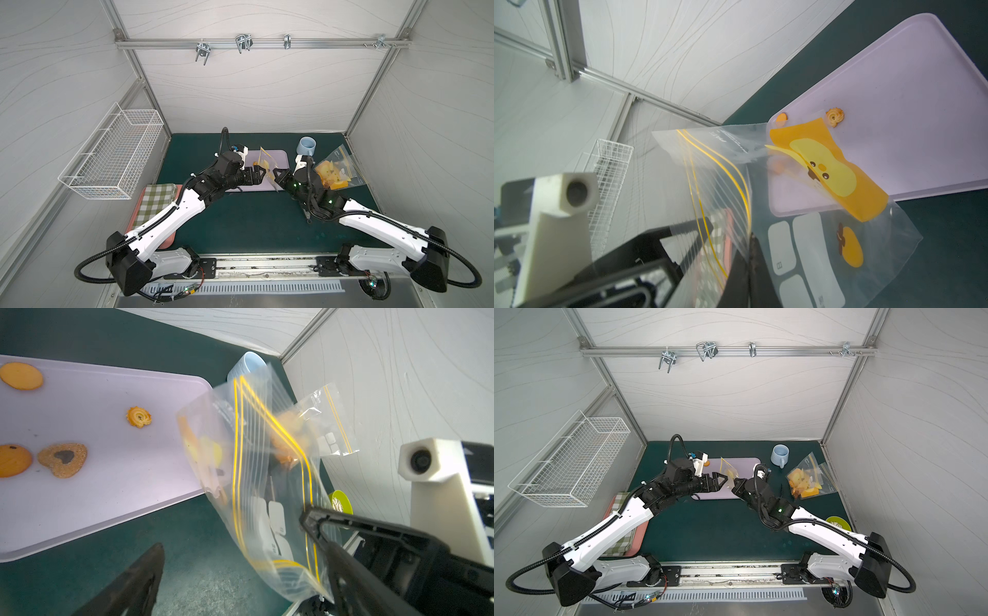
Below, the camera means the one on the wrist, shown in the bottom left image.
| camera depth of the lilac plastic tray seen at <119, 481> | 288 mm. |
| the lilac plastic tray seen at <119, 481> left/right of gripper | Left. |
